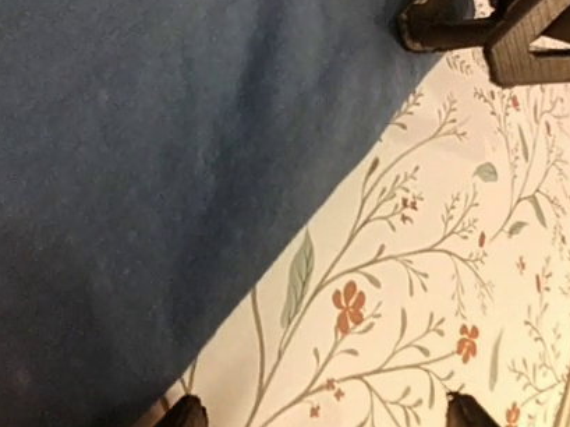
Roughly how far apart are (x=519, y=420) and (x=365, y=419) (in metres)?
0.121

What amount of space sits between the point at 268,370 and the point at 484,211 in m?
0.137

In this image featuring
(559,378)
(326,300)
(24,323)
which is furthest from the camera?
(559,378)

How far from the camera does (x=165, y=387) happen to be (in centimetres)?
10.2

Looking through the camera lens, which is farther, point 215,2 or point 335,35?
point 335,35

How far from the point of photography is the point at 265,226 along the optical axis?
0.416 ft

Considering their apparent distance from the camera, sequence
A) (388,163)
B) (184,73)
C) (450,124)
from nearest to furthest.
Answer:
(184,73)
(388,163)
(450,124)

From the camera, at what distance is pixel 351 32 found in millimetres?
158

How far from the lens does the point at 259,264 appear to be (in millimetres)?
125

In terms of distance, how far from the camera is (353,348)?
142mm

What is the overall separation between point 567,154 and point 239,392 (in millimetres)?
314

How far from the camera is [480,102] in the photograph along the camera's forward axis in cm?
22.4

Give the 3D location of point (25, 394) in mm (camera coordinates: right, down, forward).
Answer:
(-51, 36, 80)

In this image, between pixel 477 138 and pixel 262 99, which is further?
pixel 477 138

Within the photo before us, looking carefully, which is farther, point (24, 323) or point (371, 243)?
point (371, 243)

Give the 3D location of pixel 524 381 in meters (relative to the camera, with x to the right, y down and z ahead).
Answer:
(0.122, 0.090, 0.215)

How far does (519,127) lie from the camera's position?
9.99 inches

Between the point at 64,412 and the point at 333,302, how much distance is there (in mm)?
82

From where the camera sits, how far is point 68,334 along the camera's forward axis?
0.290 feet

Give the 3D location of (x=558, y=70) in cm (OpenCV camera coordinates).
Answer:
(8.4, -4.3, 12.5)

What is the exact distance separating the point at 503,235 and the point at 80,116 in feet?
0.649

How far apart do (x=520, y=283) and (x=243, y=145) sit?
0.574ft

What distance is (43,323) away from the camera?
0.280 ft
